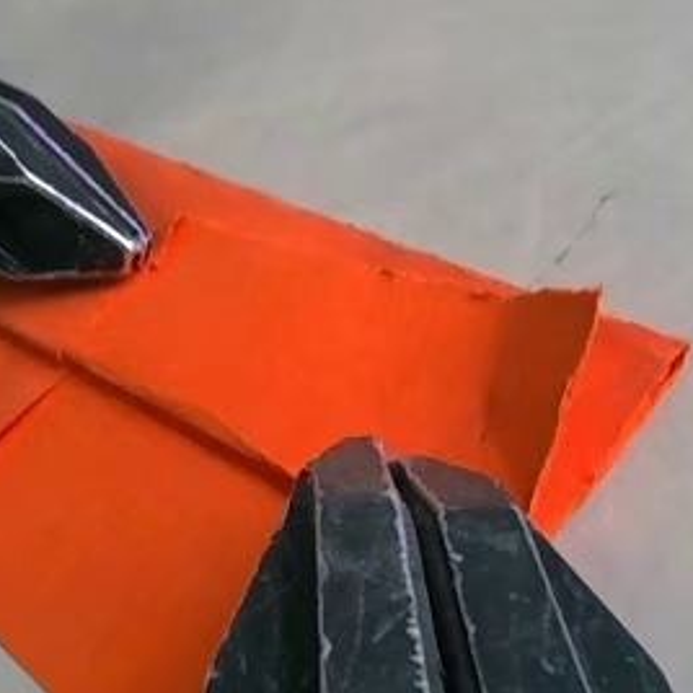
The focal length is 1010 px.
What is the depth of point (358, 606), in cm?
6.8
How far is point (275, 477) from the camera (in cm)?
12.6
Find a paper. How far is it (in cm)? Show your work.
Position in the image: (125, 430)
Edge pixels: (47, 685), (392, 243)
Size in the image = √((392 − 47)² + (685 − 243)²) = 561 px
True size ≈ 7.4 cm
Depth = focal length × true size / size in the image = 1010 × 7.4 / 561 = 13.3 cm
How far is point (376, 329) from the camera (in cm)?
13.4
